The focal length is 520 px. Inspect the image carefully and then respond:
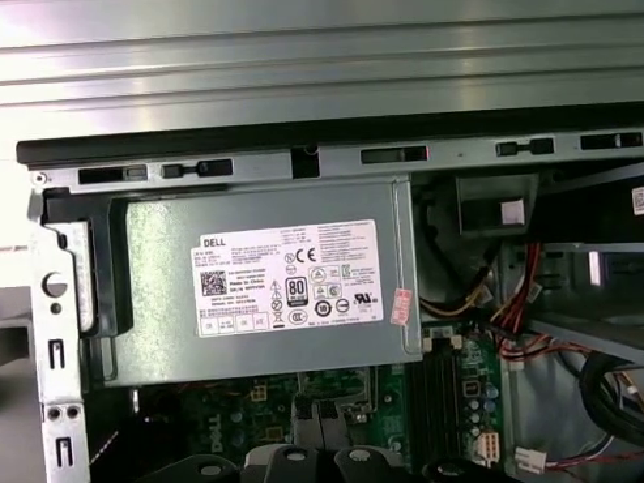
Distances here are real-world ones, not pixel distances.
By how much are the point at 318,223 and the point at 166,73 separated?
0.717ft

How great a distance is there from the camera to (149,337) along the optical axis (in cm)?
21.0

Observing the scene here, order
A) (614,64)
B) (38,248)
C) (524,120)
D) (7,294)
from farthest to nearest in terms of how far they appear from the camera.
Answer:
1. (614,64)
2. (7,294)
3. (524,120)
4. (38,248)

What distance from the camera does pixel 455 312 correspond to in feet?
1.058

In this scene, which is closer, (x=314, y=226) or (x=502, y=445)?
(x=314, y=226)

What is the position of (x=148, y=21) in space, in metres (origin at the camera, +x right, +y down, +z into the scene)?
(-0.125, -0.158, 0.368)

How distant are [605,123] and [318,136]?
0.392 ft

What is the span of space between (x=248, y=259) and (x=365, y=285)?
50 millimetres

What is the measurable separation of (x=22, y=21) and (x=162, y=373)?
0.299 metres

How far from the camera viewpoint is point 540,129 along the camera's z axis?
0.217 m

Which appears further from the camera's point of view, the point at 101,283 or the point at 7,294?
the point at 7,294

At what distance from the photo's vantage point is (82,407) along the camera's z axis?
19.2cm

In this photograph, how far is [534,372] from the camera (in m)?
0.389

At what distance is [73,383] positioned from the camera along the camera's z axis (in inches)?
7.58

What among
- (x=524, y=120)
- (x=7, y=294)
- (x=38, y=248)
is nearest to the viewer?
(x=38, y=248)

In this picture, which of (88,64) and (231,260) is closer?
(231,260)

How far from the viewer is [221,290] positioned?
21.3 centimetres

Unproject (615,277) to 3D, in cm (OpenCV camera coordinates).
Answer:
(21.4, 2.6, 38.5)

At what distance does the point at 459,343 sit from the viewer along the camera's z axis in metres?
0.349

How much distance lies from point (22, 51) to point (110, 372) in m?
0.275

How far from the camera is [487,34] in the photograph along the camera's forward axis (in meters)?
0.390

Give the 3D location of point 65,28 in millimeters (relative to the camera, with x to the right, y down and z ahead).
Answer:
(-183, -153, 363)

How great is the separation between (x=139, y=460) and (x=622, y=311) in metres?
0.304
